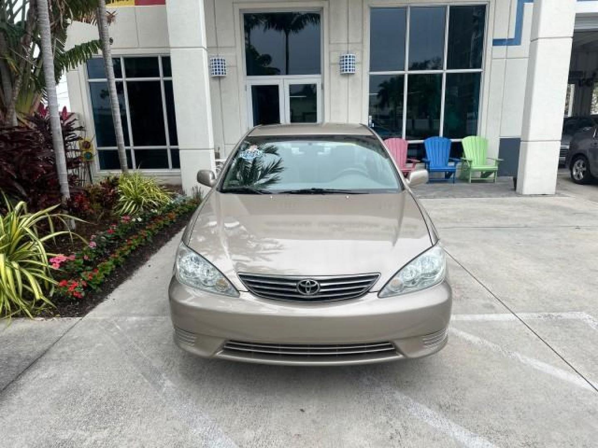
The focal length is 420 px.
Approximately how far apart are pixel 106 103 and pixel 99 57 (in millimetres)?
1125

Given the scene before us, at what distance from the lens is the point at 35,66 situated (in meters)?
5.90

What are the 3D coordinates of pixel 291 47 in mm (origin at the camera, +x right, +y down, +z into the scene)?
(-188, -4589, 10961)

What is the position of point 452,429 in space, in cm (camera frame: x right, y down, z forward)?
(89, 119, 245)

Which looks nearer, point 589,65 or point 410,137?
point 410,137

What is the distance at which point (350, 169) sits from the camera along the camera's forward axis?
3914 mm

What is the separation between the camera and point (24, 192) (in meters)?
5.07

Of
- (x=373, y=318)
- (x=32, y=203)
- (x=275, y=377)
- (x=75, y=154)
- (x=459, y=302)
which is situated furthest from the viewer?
(x=75, y=154)

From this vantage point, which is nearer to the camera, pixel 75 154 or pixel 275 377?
pixel 275 377

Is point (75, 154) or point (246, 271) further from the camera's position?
point (75, 154)

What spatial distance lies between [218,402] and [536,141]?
351 inches

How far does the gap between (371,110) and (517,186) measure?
4094 millimetres

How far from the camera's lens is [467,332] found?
3.53 metres

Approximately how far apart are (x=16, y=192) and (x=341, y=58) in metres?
8.04

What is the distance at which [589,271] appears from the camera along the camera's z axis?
486 cm

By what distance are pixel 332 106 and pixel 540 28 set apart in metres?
4.75

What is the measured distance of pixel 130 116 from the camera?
1116 cm

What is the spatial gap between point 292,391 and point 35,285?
262 cm

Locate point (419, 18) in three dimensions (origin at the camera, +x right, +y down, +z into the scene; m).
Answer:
(3.10, -5.30, 10.91)

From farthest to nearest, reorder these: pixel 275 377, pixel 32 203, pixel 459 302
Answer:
pixel 32 203 → pixel 459 302 → pixel 275 377

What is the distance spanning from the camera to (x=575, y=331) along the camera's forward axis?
355 centimetres

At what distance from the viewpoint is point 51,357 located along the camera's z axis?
10.5ft

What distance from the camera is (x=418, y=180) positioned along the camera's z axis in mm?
4180
